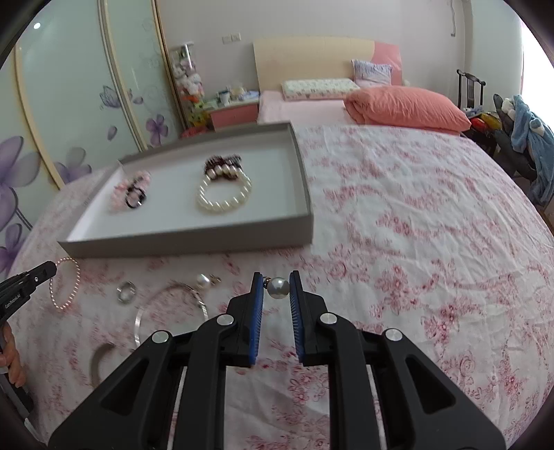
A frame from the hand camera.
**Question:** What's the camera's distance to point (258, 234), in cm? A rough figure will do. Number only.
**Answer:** 16

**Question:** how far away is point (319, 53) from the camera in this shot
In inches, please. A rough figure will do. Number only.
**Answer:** 59

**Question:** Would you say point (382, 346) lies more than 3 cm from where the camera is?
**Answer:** Yes

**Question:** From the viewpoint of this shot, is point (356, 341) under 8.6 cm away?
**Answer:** Yes

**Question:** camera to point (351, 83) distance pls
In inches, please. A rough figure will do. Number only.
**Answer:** 59

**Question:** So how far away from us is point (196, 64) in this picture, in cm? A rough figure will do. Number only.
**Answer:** 159

